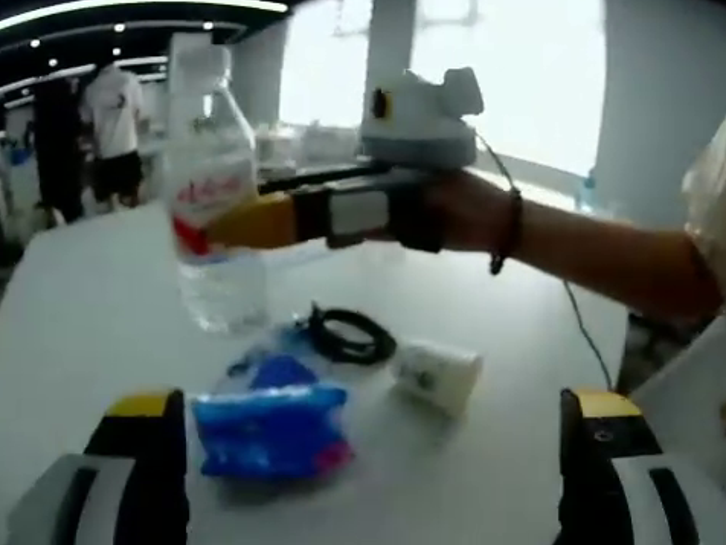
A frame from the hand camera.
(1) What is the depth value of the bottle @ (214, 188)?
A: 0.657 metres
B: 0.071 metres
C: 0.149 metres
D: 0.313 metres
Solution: C
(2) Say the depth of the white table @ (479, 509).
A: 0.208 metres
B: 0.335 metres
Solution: A
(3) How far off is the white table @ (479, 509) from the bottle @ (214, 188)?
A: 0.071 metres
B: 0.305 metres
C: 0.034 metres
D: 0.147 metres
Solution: B
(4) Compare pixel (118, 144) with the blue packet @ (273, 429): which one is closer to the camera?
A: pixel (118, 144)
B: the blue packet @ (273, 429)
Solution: B
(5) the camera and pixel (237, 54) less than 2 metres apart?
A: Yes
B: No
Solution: B
